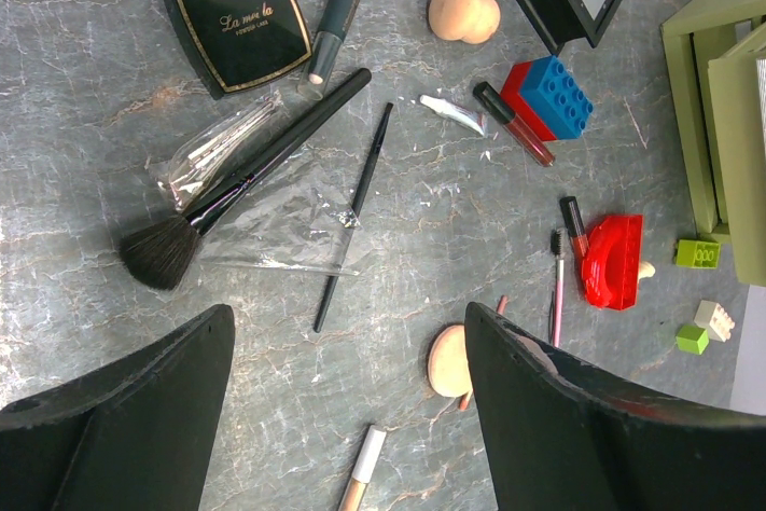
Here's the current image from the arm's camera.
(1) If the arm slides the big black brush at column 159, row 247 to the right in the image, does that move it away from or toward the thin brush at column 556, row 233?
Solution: Toward
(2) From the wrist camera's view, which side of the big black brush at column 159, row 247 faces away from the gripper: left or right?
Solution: Left
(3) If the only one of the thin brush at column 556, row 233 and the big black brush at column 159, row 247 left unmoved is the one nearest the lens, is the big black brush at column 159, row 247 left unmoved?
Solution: Yes
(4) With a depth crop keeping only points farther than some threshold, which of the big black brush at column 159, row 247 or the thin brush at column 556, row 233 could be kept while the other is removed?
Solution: The thin brush
